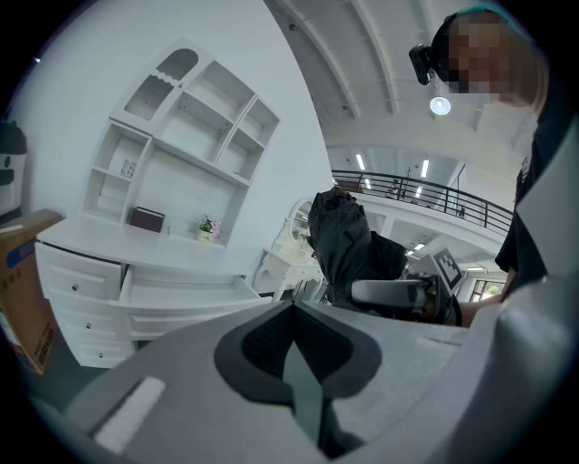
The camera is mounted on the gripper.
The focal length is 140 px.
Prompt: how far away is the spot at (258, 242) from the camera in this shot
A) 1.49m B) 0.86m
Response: A

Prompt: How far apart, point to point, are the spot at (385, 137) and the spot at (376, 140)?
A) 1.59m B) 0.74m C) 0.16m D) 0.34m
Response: D

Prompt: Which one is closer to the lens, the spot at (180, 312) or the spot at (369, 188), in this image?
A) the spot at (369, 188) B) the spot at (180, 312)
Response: B

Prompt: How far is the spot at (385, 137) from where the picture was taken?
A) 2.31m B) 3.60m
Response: B

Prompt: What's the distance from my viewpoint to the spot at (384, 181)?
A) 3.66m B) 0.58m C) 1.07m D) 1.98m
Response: A

